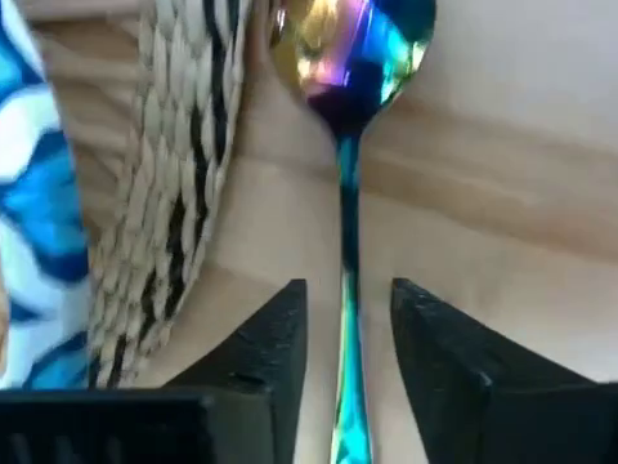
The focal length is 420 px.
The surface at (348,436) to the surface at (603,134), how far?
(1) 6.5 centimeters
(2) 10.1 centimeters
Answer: (2) 10.1 centimeters
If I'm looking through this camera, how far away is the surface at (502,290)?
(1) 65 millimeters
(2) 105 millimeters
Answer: (2) 105 millimeters
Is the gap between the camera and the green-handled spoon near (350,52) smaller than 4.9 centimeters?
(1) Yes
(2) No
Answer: (2) No
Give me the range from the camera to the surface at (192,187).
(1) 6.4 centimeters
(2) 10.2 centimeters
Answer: (2) 10.2 centimeters
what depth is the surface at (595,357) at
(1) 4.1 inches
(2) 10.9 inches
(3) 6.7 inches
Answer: (1) 4.1 inches
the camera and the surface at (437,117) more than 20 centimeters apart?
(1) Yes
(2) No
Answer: (2) No
